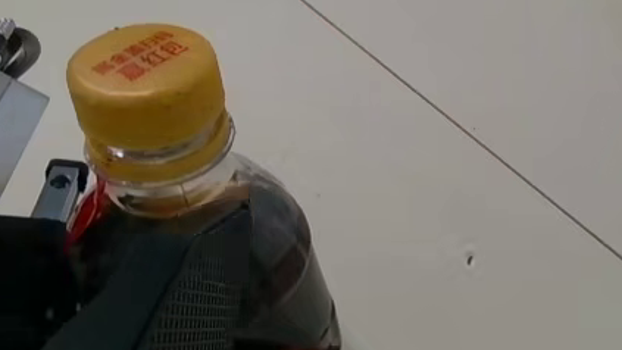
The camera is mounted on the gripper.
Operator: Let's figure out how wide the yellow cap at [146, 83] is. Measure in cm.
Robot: 2.8 cm
